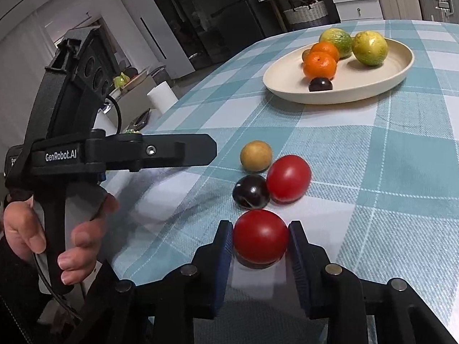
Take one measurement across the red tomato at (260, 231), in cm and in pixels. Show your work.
Physical size: about 3.0 cm
Opposite edges: (260, 209), (260, 264)
Size in the image = 264 - 209 = 55 px
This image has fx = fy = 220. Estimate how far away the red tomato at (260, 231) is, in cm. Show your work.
Distance = focal length * physical size / size in the image = 220 * 3.0 / 55 = 12.0 cm
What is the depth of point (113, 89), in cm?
120.3
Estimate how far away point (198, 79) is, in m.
2.545
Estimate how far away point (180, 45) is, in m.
2.464
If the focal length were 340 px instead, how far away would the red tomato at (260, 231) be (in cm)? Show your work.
Distance = focal length * physical size / size in the image = 340 * 3.0 / 55 = 18.5 cm
